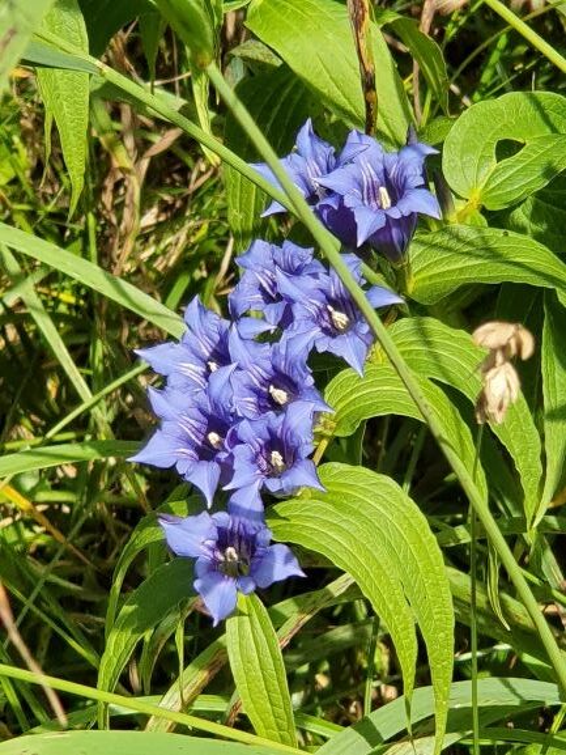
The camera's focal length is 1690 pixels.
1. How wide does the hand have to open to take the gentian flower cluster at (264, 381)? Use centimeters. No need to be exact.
It's about 7 centimeters across.
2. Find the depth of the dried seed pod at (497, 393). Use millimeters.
Roughly 446 millimeters from the viewpoint.
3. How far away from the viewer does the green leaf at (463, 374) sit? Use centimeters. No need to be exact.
I'd say 59 centimeters.
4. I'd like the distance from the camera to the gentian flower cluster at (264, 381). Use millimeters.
I'd say 582 millimeters.
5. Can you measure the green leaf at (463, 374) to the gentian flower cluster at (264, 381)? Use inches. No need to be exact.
Just about 3 inches.
